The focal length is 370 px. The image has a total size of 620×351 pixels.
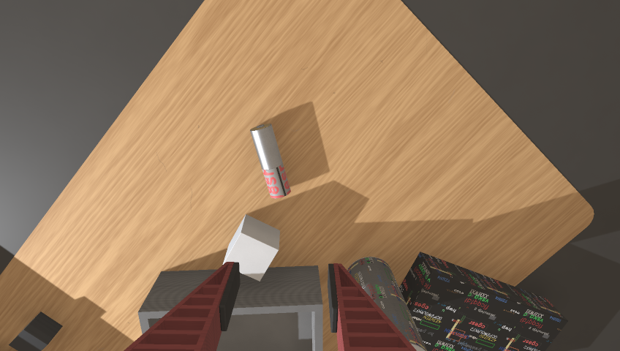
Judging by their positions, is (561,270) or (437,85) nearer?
(437,85)

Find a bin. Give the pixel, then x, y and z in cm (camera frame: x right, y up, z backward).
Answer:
[253, 300], at (-5.4, -12.0, -36.0)

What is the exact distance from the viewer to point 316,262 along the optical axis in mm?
413

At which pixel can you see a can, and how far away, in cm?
(387, 295), 34.6 cm

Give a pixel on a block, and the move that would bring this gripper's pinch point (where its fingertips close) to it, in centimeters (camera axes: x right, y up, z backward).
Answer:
(253, 247), offset (-4.2, -2.3, -18.5)

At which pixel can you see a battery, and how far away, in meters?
[270,160], 0.350 meters

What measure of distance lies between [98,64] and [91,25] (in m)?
0.03

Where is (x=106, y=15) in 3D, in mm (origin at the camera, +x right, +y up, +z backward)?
(-176, 138, -323)

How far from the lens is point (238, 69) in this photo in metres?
0.34

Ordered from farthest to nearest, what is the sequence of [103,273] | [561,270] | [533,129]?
1. [561,270]
2. [103,273]
3. [533,129]

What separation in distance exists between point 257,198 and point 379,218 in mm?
130

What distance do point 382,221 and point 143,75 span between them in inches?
10.83

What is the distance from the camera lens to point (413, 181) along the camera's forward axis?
0.39m

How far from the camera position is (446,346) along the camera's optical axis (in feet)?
1.34

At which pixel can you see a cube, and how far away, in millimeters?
[36, 334], 397 millimeters

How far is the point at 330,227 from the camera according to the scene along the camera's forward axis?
0.40 meters

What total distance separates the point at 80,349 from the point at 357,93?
0.43 m

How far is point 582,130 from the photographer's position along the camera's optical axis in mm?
378

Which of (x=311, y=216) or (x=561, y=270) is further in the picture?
(x=561, y=270)

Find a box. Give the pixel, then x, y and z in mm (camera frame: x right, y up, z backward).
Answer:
[475,310], at (175, -143, -395)

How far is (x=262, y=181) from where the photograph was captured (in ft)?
1.24

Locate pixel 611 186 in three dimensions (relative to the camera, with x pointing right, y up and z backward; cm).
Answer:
(32.3, -1.2, -40.1)

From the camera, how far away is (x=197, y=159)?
368 millimetres
